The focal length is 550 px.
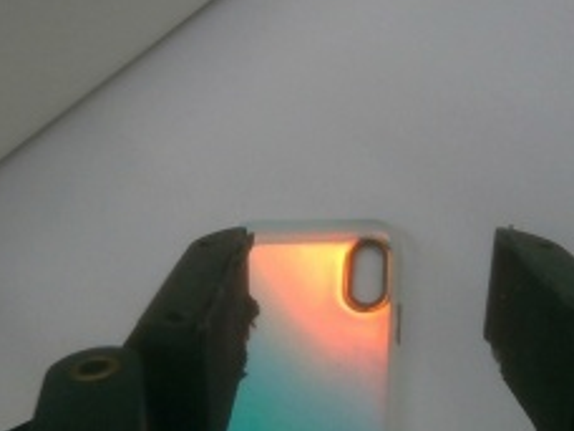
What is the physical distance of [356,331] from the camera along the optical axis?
213 millimetres

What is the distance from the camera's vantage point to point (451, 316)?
0.208m

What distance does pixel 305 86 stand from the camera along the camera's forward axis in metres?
0.284

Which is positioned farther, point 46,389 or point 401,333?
point 401,333

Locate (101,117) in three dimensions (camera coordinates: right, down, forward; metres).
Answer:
(-0.097, -0.052, 0.298)

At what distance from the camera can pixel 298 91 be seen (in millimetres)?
283

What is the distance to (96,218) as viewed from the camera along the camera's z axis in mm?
266

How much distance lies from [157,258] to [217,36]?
138 millimetres

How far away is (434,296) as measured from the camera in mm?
214

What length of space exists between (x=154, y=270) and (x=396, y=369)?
0.113 meters

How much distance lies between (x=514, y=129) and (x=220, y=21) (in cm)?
17.6

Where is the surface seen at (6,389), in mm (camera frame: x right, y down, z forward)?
(-115, 72, 230)

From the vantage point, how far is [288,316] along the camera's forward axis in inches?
8.73

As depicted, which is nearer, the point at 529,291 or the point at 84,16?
the point at 529,291

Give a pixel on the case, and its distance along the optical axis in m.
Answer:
[315, 344], 0.214 m

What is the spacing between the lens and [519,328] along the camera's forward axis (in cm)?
8.5

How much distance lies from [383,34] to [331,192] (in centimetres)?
10.3

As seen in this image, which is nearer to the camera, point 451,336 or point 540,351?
point 540,351
